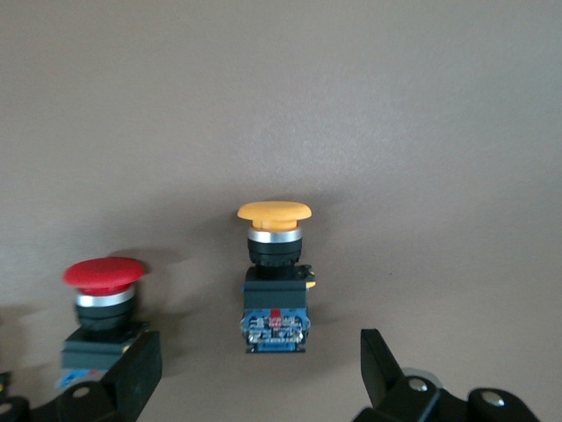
Please report the distance between the lens and point (374, 288). [centimeters] Round it. Return JSON.
Answer: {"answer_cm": 21}
Judging from the image, how far is point (411, 222) from point (374, 288), in centimeters? Round it. Return JSON.
Answer: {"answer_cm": 5}
Can you estimate how far point (452, 131) is from point (211, 370), in centimeters? Round it. Return JSON.
Answer: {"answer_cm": 21}
Distance between point (306, 56) and point (444, 44) please
[centimeters] Round it. Return JSON.
Answer: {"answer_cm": 8}
How far into the scene is point (36, 339), counting from the camera, in centimeters? Round it. Return JSON.
Answer: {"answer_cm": 21}
Find the distance between point (411, 222) and the camera. [centimeters] Round it. Return JSON.
Answer: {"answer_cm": 20}
Looking at this photo, what's the depth of point (452, 131), in centimeters? Round it. Return JSON.
Answer: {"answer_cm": 20}
